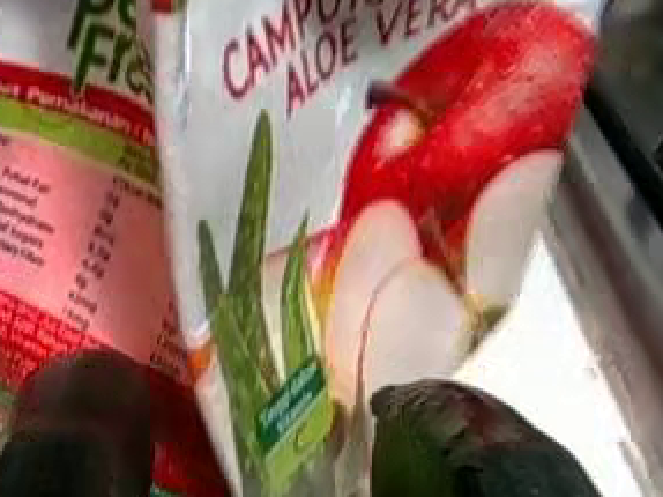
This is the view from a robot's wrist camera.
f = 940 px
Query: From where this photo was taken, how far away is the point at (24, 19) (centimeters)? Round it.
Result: I'd estimate 11 centimeters.
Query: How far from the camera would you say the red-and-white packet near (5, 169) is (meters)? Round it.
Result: Approximately 0.11 meters.
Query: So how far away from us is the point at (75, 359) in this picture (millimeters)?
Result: Depth: 96 millimeters.
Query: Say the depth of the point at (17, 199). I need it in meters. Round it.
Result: That's 0.11 meters.
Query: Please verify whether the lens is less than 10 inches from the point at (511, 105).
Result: Yes.
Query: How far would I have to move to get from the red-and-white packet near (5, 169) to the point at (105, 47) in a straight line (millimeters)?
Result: I get 21 millimeters.
